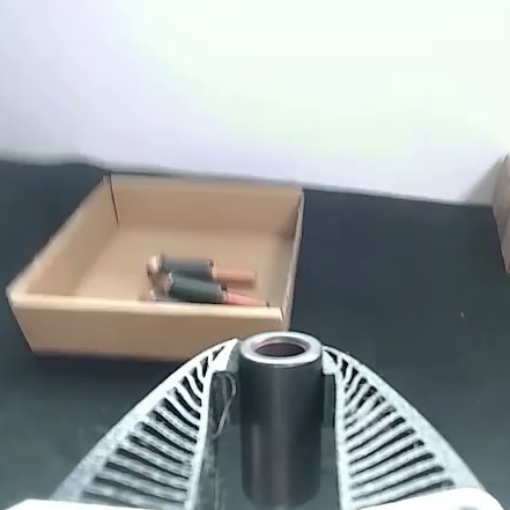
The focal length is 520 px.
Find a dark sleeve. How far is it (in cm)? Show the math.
Pixel: (280, 418)
Edge pixels: (281, 332), (281, 509)
Span in pixels = 509 - 332 = 177 px
Actual span ≈ 4.2 cm
Distance = focal length * actual span / span in pixels = 520 * 4.2 / 177 = 12.3 cm
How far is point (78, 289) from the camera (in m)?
0.356
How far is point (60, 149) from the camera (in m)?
0.526
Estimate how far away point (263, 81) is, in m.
0.452
